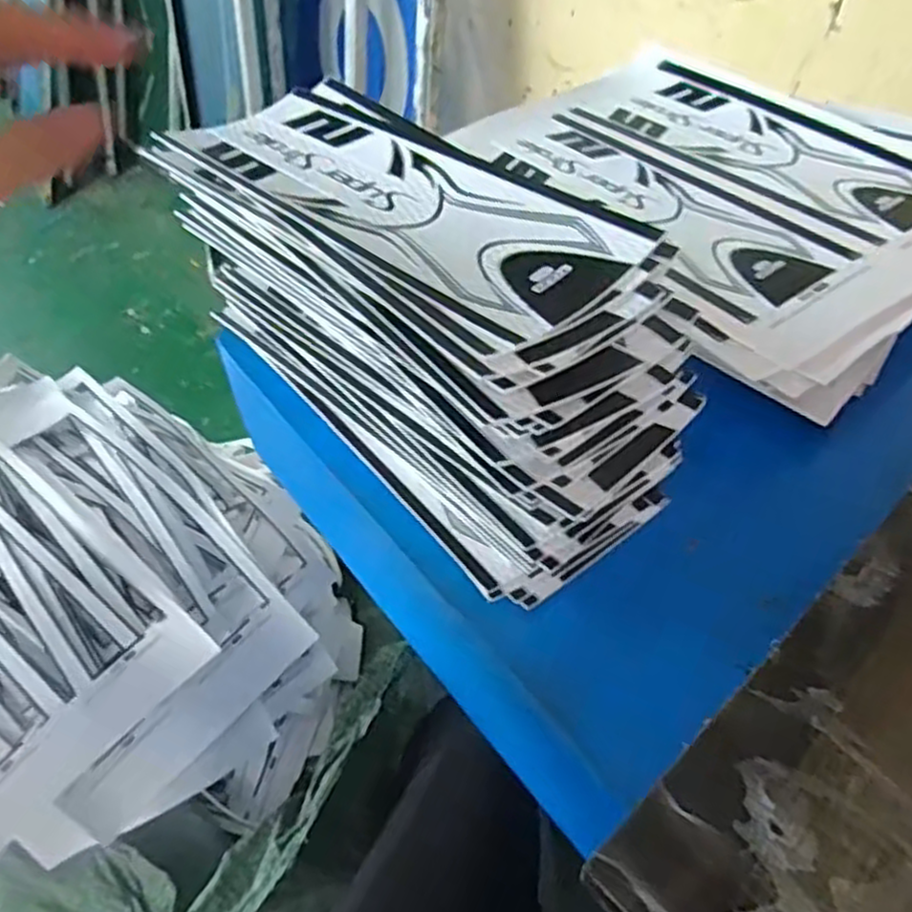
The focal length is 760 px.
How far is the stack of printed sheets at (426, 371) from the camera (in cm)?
39.5
